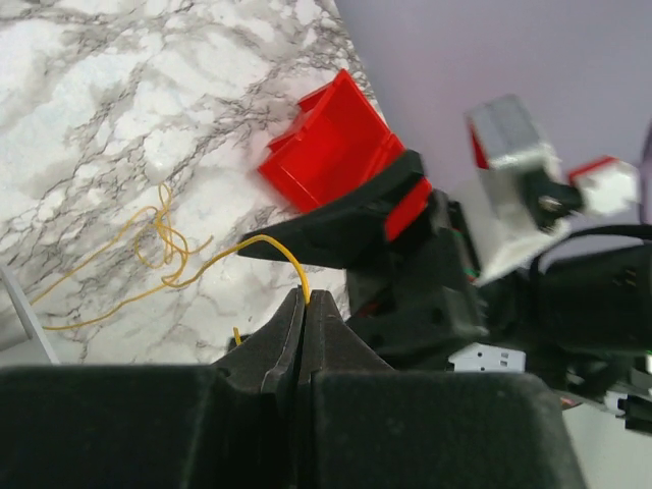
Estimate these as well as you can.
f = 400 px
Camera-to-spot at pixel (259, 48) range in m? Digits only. 0.550
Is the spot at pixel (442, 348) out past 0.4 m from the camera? No.
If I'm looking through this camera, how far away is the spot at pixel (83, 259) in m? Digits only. 0.393
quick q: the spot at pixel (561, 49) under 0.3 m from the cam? No.
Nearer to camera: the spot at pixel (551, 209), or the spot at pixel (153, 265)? spot at pixel (551, 209)
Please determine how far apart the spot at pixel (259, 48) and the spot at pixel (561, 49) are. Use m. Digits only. 0.417
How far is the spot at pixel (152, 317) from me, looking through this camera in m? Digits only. 0.432
